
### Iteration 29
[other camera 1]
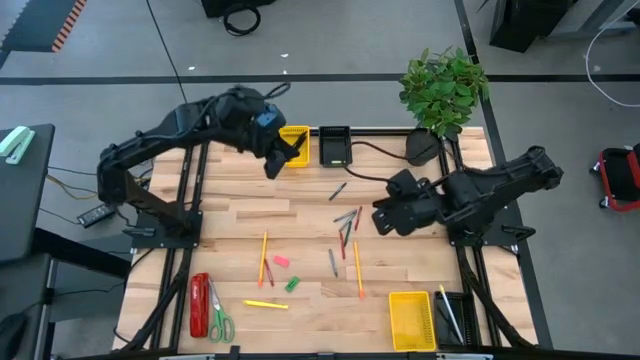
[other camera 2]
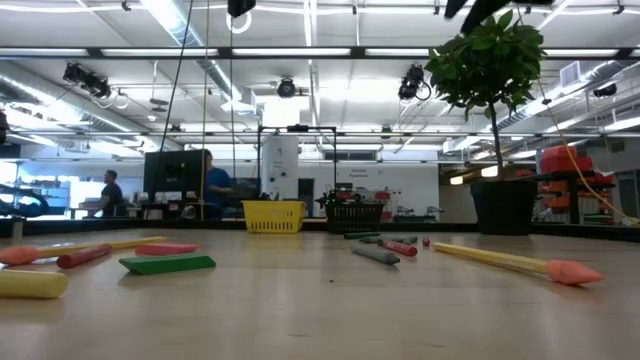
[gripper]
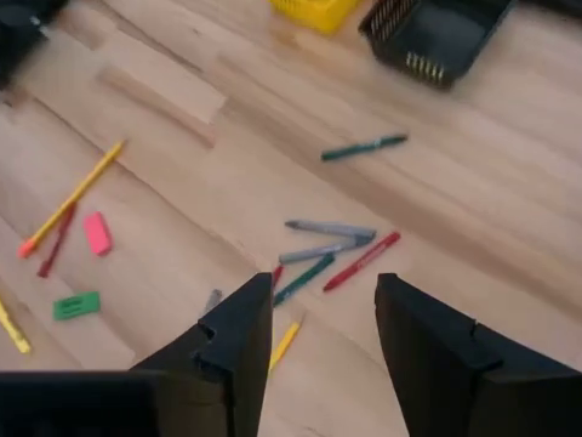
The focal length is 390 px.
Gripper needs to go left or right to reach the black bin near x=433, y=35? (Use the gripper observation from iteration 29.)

right


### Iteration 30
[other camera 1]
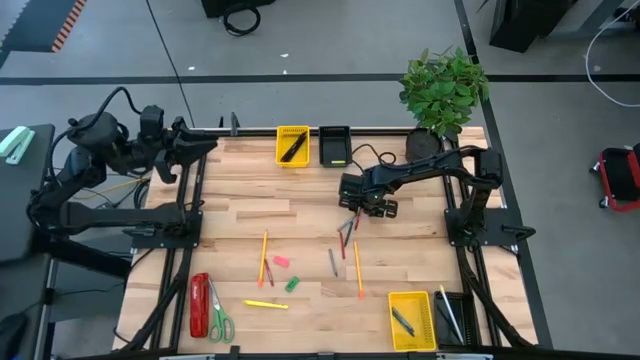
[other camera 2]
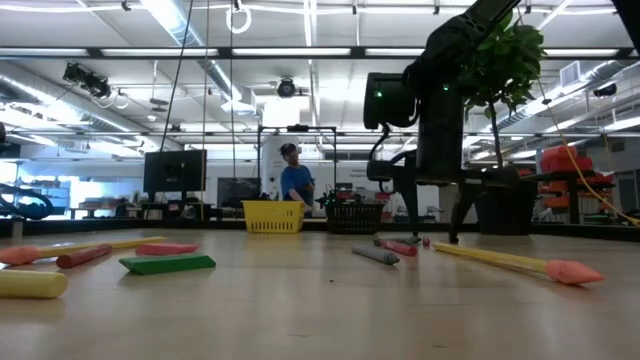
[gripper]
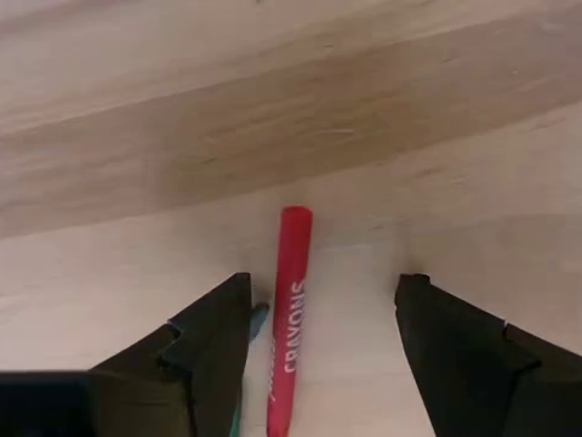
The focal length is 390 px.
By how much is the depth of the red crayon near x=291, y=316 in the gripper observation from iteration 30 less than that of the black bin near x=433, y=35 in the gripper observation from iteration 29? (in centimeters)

30.7 centimetres

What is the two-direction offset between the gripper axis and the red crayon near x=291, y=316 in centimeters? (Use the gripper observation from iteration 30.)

left 1.0 centimetres, then down 0.8 centimetres

